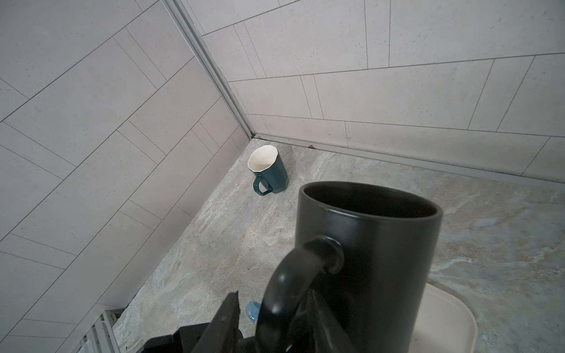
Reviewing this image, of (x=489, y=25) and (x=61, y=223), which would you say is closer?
(x=489, y=25)

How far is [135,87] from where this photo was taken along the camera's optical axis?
521 mm

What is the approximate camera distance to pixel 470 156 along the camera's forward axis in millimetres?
401

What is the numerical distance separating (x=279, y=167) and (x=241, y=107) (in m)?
0.360

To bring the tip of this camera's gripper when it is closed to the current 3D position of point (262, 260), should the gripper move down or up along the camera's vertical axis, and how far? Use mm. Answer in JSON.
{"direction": "down", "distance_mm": 108}

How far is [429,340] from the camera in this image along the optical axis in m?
0.293

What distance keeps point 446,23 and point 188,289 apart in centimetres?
70.1

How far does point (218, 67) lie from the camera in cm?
63.6

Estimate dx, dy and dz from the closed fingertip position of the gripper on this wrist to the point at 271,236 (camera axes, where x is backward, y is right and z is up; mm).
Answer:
(-407, -1, -58)

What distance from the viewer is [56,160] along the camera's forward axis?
0.449m

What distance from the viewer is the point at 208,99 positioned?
2.181ft

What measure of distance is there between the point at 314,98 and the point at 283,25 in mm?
167

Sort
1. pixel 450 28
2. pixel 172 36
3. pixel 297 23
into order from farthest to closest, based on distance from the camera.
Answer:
pixel 172 36, pixel 297 23, pixel 450 28

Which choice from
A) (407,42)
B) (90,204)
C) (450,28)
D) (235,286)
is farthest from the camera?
(90,204)

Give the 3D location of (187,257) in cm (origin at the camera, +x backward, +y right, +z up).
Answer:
(-57.8, -24.6, -18.2)

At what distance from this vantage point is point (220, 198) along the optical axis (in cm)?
65.8

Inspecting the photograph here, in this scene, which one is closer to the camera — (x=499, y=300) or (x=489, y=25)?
(x=489, y=25)

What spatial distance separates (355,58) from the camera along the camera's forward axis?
38.7cm

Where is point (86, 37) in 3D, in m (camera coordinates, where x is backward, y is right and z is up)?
(-0.436, -0.407, 0.317)

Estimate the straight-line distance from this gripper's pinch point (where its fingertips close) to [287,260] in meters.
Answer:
0.028

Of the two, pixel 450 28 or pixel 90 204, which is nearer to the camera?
pixel 450 28

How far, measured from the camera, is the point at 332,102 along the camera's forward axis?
1.623 feet

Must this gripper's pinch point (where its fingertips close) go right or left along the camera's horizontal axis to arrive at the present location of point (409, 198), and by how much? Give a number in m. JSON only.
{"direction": "right", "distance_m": 0.087}

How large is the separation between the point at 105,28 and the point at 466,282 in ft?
2.796

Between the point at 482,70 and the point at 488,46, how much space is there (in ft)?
0.109

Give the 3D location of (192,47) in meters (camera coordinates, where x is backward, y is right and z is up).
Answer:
(-0.584, -0.235, 0.394)

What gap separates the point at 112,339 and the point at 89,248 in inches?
9.32
